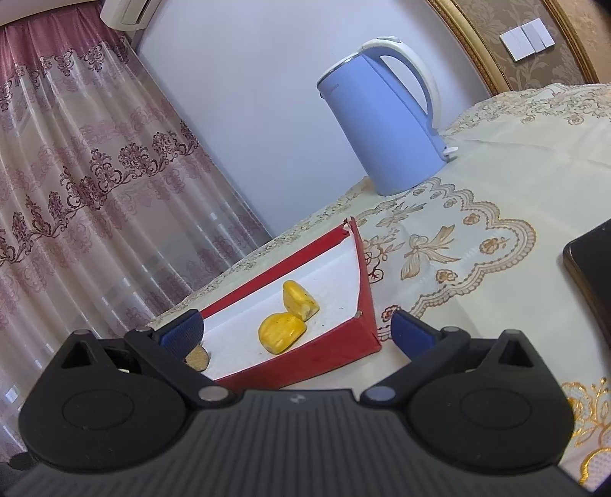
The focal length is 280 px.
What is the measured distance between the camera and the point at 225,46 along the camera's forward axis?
3.463 feet

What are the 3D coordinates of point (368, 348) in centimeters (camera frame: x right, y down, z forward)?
(4.8, 7.2, 17.9)

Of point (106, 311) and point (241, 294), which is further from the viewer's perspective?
point (106, 311)

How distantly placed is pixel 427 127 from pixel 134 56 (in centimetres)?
171.3

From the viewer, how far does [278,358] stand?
7.42 inches

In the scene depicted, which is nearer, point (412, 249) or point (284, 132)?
point (412, 249)

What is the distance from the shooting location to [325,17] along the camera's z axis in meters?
0.814

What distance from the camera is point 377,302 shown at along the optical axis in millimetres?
232

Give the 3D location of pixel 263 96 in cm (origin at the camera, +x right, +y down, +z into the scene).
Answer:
(-15.0, -64.0, 113.7)

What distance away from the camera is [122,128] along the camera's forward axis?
1.141 metres

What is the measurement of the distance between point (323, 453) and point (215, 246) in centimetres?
137.7

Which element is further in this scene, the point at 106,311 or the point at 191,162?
the point at 191,162

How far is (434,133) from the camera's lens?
1.268 feet

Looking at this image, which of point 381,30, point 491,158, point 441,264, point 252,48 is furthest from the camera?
point 252,48

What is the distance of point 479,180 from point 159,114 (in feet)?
5.023

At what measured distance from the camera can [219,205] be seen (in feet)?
4.694

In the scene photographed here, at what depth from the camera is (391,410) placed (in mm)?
50

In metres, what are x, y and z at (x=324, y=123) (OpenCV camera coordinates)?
(0.112, -0.490, 1.103)

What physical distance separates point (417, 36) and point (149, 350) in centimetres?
105.8

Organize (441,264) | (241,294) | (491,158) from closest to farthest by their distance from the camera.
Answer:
(441,264) → (491,158) → (241,294)

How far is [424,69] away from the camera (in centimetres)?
32.4

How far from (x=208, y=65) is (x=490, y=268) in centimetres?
142.7

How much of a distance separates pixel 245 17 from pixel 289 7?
0.736 ft
